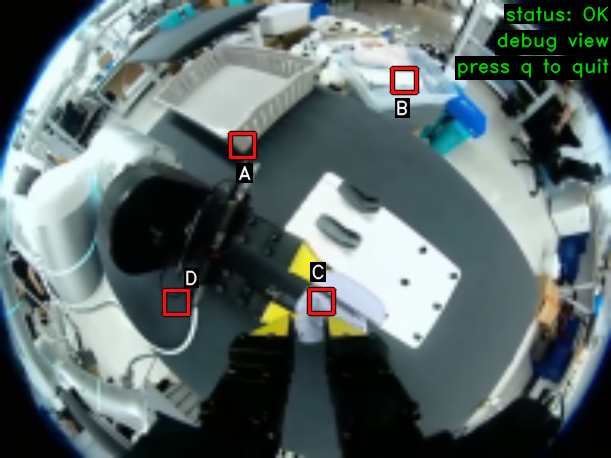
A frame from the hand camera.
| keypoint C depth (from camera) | 119 millimeters. |
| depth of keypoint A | 312 millimeters. |
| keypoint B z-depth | 467 millimeters. |
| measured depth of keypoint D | 309 millimeters. |
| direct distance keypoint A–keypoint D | 316 millimeters. |
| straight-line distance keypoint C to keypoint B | 744 millimeters. |
